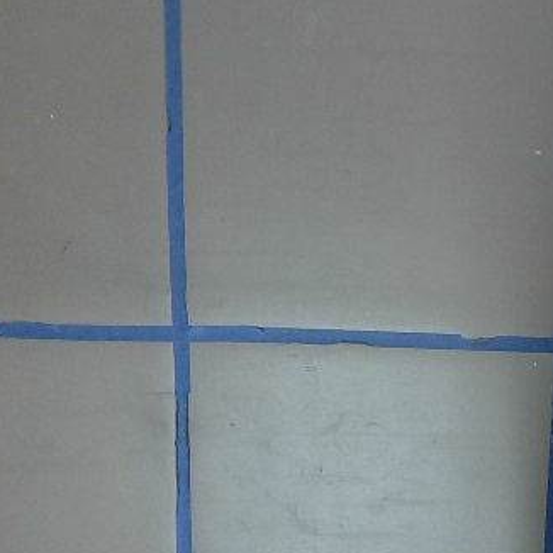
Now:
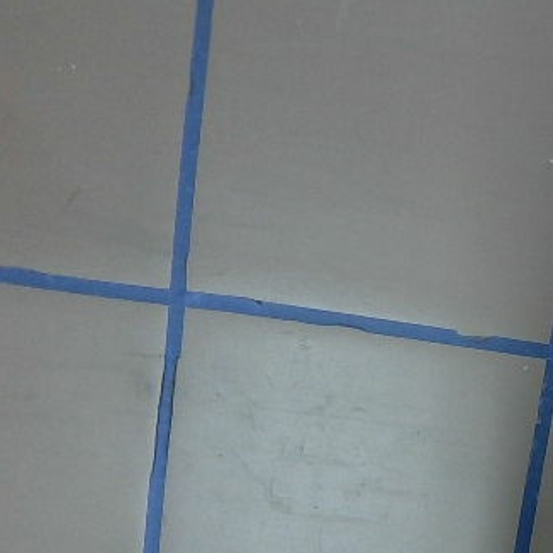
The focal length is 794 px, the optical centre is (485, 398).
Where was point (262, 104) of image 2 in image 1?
[240, 131]
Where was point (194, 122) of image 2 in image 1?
[176, 158]
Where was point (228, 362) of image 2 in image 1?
[238, 391]
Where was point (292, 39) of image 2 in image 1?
[263, 62]
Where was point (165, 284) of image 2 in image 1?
[167, 321]
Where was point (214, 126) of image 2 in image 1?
[196, 158]
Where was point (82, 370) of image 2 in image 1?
[97, 416]
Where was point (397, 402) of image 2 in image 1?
[410, 413]
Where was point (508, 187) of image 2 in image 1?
[496, 184]
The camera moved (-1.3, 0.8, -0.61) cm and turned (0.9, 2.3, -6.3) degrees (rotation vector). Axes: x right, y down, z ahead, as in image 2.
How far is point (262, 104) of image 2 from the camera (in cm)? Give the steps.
Match in image 1: (240, 131)
Lens distortion: small
Without the rotation = (240, 131) rotated by (-0.9, -2.3, 6.3) degrees = (237, 114)
Disparity in x = 237 − 262 = -25 px
Pixels from centre = 237 − 485 = -248 px
Depth = (focal length × move right − pixels from centre × move ahead) / disparity = (794 × (-1.3) − (-248) × (-0.61)) / (-25) = (-1032.2 − 151.28) / (-25) = -1183.48 / (-25) = 47.3 cm
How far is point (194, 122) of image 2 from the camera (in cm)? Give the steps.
Match in image 1: (176, 158)
Lens distortion: small
Without the rotation = (176, 158) rotated by (-0.9, -2.3, 6.3) degrees = (168, 133)
Disparity in x = 168 − 194 = -26 px
Pixels from centre = 168 − 485 = -317 px
Depth = (focal length × move right − pixels from centre × move ahead) / disparity = (794 × (-1.3) − (-317) × (-0.61)) / (-26) = (-1032.2 − 193.37) / (-26) = -1225.57 / (-26) = 47.1 cm
